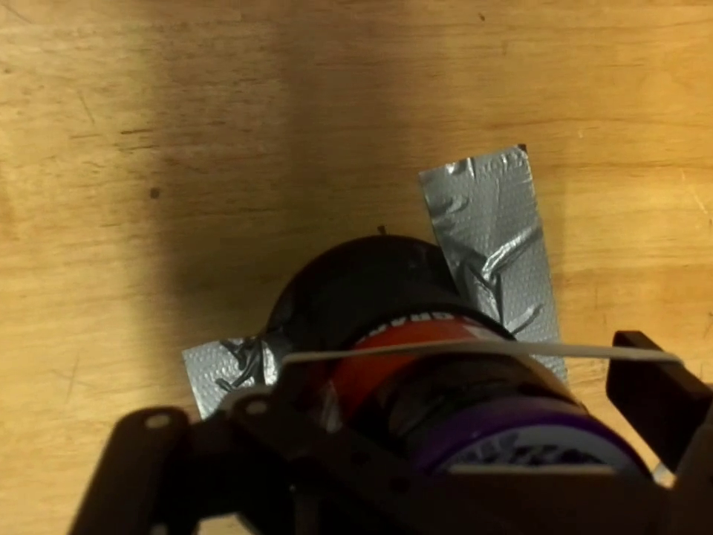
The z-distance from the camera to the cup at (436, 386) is 5.0 inches.
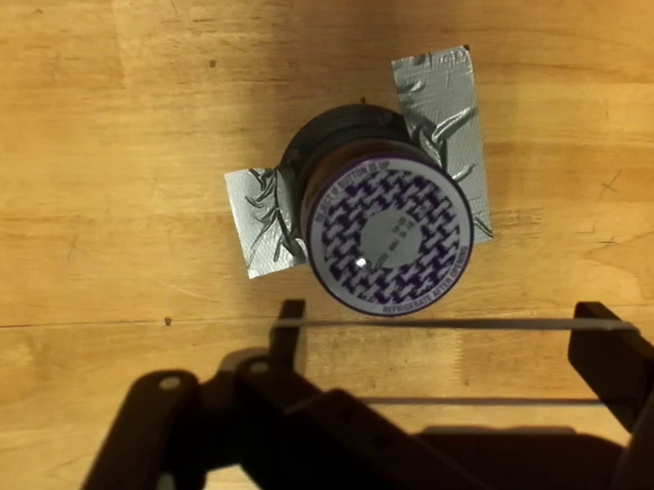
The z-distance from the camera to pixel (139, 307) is 13.2 inches.
